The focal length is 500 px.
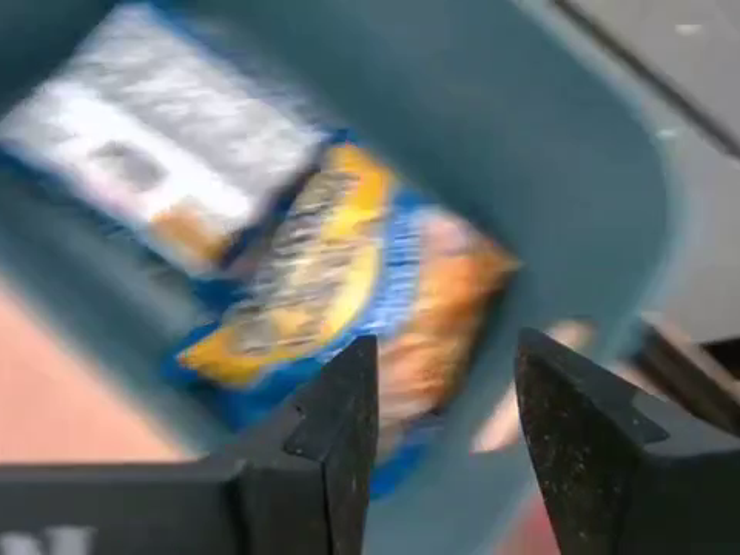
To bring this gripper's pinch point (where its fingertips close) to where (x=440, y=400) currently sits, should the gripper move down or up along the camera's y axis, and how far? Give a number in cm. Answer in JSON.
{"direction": "down", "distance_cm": 3.4}

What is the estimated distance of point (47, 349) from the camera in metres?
0.23

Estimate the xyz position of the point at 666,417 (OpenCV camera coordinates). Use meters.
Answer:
(0.040, 0.019, 0.064)

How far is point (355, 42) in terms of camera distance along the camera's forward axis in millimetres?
241

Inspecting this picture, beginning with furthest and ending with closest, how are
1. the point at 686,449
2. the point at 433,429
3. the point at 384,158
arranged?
the point at 384,158, the point at 433,429, the point at 686,449

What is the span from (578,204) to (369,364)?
0.471ft

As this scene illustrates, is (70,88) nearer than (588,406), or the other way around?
(588,406)

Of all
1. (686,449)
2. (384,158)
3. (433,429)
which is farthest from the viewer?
(384,158)

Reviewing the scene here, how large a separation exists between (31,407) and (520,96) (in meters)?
0.24

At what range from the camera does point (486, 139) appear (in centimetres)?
23.2

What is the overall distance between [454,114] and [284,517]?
219 millimetres

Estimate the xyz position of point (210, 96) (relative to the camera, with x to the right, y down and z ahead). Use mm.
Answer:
(-74, -84, 236)

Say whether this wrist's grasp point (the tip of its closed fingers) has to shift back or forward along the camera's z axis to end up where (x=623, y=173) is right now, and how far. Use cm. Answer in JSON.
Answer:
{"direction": "forward", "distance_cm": 6.7}

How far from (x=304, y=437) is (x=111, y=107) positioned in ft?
0.71

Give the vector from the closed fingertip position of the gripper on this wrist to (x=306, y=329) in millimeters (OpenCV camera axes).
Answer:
(-44, 4, 110)

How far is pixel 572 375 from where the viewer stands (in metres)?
0.08

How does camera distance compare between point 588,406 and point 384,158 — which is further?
point 384,158

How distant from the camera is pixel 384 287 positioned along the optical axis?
0.733ft

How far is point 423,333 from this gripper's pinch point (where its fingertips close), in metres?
0.11

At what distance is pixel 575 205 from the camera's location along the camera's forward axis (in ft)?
0.66

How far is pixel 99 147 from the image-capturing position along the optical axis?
0.22m

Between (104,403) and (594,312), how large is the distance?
0.671ft

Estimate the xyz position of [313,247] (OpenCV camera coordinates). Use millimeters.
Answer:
(-25, -14, 227)

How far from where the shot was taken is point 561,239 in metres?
0.21

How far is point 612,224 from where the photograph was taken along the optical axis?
0.585 ft

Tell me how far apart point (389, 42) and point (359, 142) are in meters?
0.06
